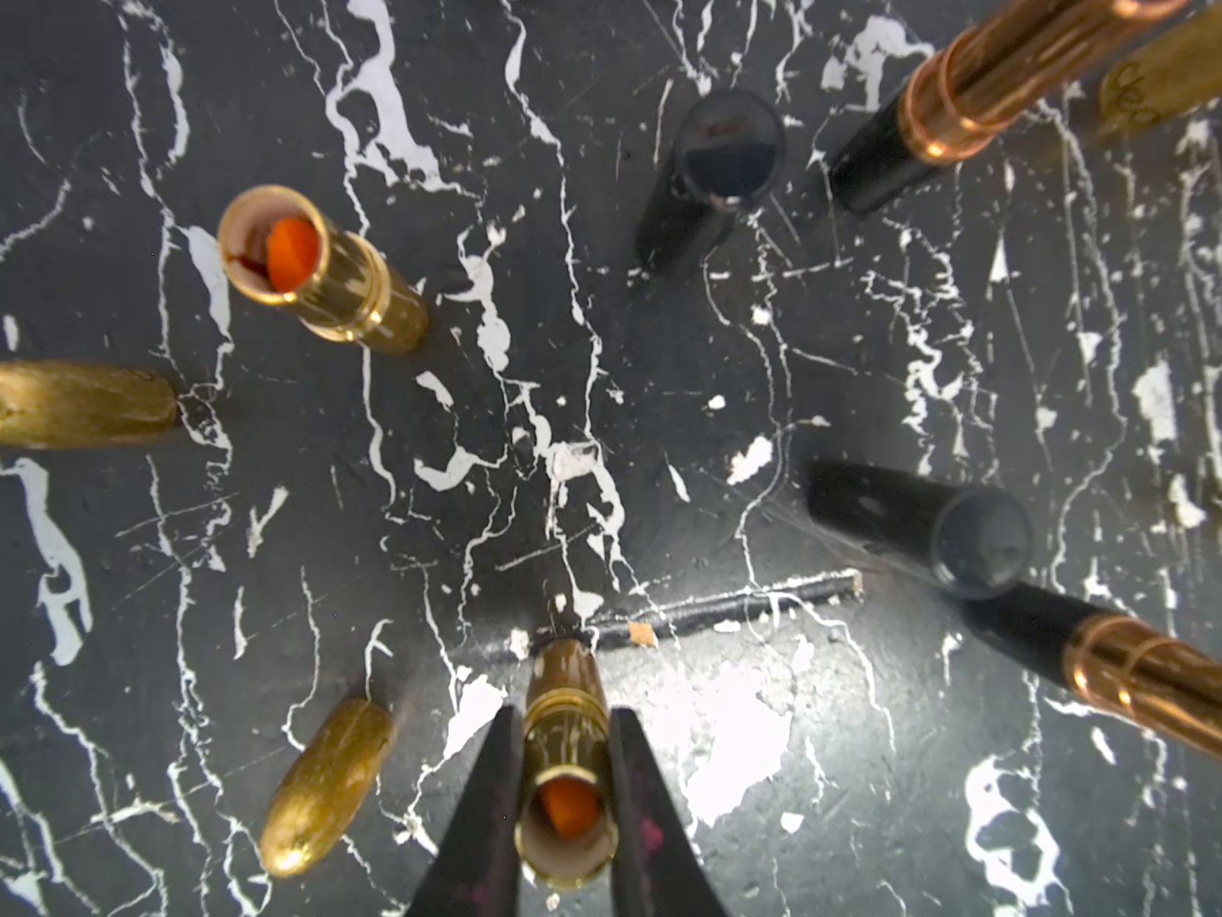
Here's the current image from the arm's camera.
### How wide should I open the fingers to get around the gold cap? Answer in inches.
0.7 inches

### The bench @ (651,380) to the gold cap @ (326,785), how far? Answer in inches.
4.6 inches

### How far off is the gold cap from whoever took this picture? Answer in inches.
4.5 inches

